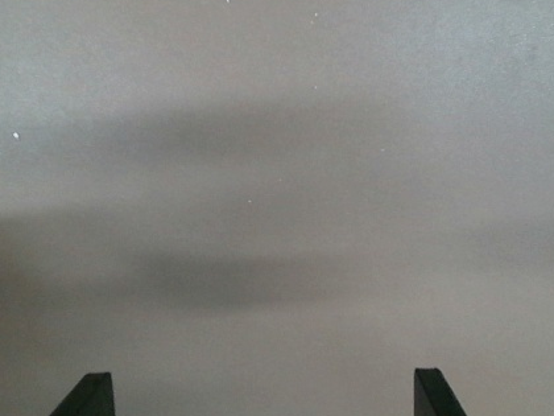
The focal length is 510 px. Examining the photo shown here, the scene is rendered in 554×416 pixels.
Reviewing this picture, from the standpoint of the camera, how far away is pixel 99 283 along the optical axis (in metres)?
0.338

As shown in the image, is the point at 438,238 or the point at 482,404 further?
the point at 482,404

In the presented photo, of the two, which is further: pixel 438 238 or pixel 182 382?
pixel 182 382

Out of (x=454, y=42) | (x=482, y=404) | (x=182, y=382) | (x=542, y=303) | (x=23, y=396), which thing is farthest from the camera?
(x=23, y=396)

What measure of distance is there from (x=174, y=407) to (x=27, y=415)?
0.367 feet

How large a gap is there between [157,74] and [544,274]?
0.253m

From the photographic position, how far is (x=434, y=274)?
301mm

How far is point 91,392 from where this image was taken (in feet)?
0.452

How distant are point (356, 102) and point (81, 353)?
24.7 centimetres

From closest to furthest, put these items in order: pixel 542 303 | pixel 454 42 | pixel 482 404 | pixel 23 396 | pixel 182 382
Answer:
pixel 454 42 → pixel 542 303 → pixel 482 404 → pixel 182 382 → pixel 23 396

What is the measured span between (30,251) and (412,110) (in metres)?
0.257

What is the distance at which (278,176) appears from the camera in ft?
0.987

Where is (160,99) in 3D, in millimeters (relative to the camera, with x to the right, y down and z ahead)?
(-68, -64, 301)

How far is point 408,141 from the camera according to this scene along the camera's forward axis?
284 millimetres

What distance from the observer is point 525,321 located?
0.980 feet

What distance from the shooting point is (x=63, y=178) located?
32.3cm

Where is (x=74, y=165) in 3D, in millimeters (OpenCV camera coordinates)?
(-125, -26, 320)

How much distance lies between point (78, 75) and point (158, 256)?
119 millimetres

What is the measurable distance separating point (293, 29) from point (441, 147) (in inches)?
4.14

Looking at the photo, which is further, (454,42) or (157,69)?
(157,69)

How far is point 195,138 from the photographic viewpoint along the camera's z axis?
303mm

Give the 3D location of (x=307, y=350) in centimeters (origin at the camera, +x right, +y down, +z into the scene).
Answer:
(2.0, 9.0, 32.6)

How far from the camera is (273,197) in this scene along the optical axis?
1.000 feet
